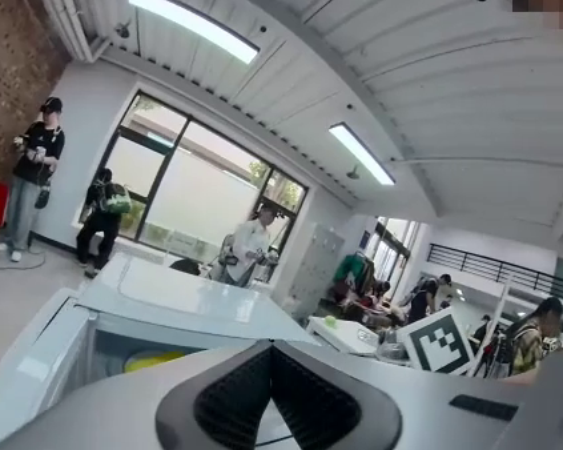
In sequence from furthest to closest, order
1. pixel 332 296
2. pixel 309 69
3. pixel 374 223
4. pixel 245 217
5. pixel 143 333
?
pixel 374 223
pixel 332 296
pixel 245 217
pixel 309 69
pixel 143 333

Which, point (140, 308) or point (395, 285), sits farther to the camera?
point (395, 285)

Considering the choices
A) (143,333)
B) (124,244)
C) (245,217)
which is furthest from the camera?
(245,217)

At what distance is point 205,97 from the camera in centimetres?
260.8

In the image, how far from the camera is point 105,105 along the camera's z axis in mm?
1995

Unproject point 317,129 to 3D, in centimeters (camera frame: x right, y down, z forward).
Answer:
(50.5, -133.0, 268.5)

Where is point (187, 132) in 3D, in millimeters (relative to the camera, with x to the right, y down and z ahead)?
(-1470, -1491, 2875)

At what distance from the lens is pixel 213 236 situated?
10.821 ft

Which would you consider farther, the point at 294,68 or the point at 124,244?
the point at 124,244

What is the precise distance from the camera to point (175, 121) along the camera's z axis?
9.041ft

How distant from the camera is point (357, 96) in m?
1.623

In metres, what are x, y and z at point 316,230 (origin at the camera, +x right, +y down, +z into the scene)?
(0.609, 0.102, 3.514)

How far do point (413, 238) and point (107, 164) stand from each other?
7.021 meters

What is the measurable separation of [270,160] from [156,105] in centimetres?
209.6

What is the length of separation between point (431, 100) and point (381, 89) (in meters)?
0.468

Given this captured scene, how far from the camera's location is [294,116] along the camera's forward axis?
2583mm

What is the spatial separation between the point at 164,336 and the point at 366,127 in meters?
2.641

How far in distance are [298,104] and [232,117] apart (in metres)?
1.102

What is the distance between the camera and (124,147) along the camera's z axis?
95.05 inches

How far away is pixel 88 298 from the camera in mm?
189

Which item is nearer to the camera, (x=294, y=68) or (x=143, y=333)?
(x=143, y=333)

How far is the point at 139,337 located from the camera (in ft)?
0.693

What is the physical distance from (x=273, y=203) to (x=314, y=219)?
0.900 meters
